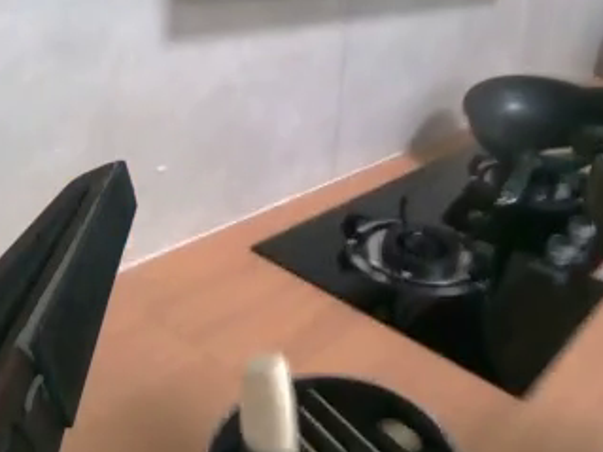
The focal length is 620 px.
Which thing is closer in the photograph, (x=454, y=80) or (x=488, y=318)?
(x=488, y=318)

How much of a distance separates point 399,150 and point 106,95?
0.735m

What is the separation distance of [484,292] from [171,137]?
0.506 meters

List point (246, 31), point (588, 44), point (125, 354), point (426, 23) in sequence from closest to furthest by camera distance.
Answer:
point (125, 354)
point (246, 31)
point (426, 23)
point (588, 44)

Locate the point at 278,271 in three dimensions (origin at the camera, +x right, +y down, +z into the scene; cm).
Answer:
(-3.3, 6.5, 90.0)

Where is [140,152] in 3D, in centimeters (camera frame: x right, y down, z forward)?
(-22.1, -10.2, 85.0)

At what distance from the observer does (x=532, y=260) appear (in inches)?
39.26

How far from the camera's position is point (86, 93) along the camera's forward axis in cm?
75.7

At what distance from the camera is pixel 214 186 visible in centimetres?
97.9

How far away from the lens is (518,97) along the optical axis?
3.940 feet

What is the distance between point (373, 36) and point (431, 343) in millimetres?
593

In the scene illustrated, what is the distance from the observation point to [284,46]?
968 millimetres

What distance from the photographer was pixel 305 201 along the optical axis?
1.113 meters

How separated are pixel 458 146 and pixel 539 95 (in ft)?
0.853

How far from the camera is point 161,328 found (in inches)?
29.49

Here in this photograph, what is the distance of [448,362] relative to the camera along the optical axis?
2.470ft

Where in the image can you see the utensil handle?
(267, 426)
